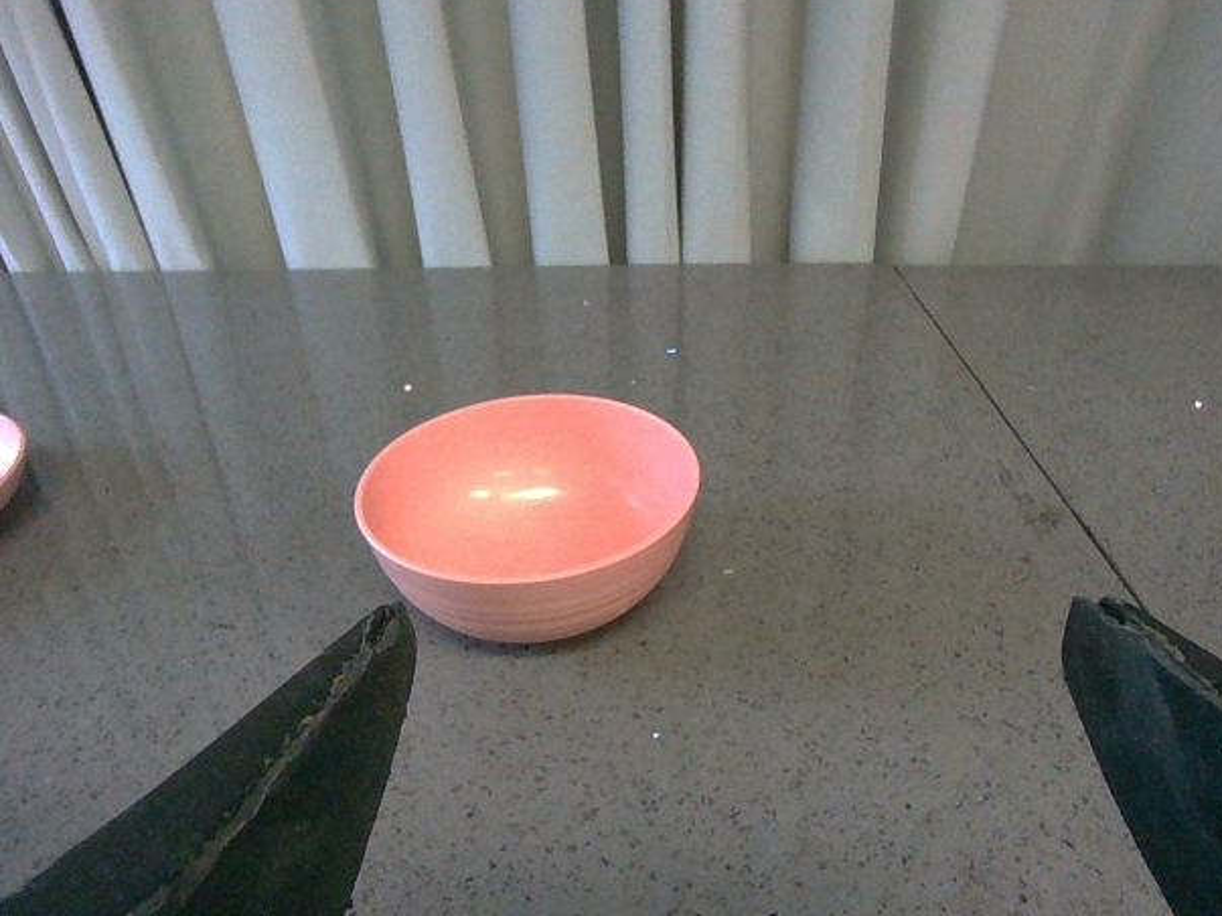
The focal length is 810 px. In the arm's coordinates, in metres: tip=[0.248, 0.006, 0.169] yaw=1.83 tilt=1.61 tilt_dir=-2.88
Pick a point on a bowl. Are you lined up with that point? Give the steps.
Bowl: at (529, 513)
Going straight down, the gripper lands: below the image
Gap right in the image ≈ -0.072 m
Gap up in the image ≈ 0.251 m
Image right, in the arm's axes = (cos(yaw), sin(yaw)) = (cos(1.83), sin(1.83)) = (-0.256, 0.967)
Image up, in the arm's axes = (-sin(yaw), cos(yaw)) = (-0.967, -0.256)
Move = gap right × image right + gap up × image up = -0.072 × (-0.256, 0.967) + 0.251 × (-0.967, -0.256) = (-0.224, -0.134) m
New position = tip + move = (0.248, 0.006) + (-0.224, -0.134) = (0.024, -0.128) m
Length of the move = √((-0.224)² + (-0.134)²) = 0.261 m
Lined up (within 0.02 m)? 0.261 ≥ 0.02, so no
